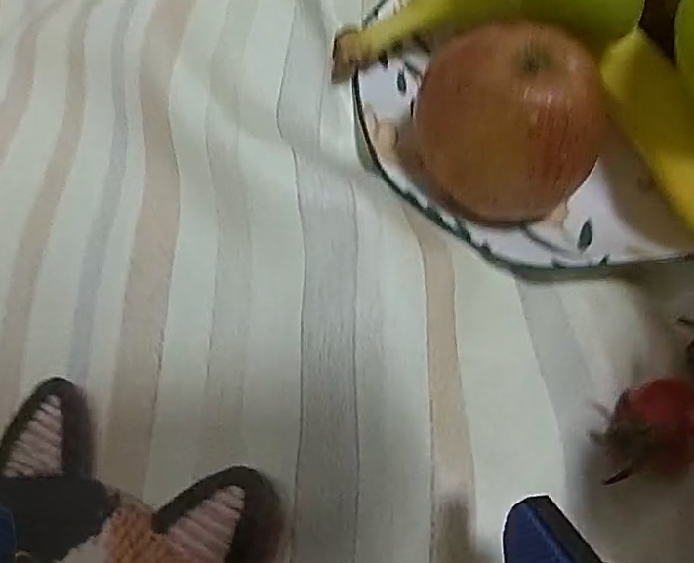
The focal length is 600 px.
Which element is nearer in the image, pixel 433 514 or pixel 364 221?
pixel 433 514

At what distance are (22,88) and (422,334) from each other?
20.1 cm

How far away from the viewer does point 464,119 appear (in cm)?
16.9

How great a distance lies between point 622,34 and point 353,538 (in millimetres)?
170

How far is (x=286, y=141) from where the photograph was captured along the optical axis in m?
0.198

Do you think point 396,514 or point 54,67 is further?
point 54,67

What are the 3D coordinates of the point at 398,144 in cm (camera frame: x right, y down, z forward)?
(1.9, -4.9, 21.2)

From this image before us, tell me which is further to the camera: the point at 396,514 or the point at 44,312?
the point at 44,312

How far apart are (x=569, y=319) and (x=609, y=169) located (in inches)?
2.36

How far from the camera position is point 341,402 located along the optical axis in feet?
0.534

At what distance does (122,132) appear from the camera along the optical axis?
0.209m

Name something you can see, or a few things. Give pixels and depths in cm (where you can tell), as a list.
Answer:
- glass plate (458, 225)
- red apple (511, 118): 16.3 cm
- striped cloth (155, 211): 19.6 cm

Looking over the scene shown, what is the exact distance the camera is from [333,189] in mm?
186

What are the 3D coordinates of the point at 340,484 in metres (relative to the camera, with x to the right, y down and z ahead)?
(-0.001, 0.053, 0.153)

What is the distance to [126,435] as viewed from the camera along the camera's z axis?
16.1 cm

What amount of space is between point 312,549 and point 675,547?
106 mm

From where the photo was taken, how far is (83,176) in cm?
20.5

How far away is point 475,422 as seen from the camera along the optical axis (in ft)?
0.527
